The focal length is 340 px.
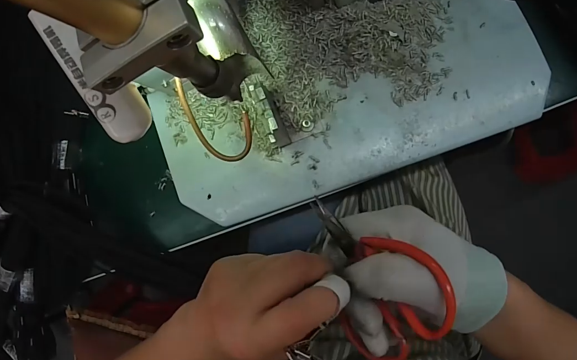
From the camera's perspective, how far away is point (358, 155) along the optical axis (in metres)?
0.283

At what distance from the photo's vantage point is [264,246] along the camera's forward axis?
0.478 meters

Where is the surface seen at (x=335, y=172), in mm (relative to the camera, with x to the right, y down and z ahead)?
(40, -7, 288)

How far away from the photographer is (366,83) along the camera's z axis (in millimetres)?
282

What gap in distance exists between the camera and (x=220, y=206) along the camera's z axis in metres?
0.309

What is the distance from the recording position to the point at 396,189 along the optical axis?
0.462 m

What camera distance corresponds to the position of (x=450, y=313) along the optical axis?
0.155 metres

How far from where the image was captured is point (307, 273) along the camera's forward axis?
16.8 centimetres

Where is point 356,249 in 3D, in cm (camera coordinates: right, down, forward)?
(4.1, 4.0, 19.7)

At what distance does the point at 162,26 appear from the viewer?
0.290ft

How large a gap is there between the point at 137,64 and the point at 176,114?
23.0cm

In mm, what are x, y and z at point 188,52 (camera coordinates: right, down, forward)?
(-37, -51, 123)

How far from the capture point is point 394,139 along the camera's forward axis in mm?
277
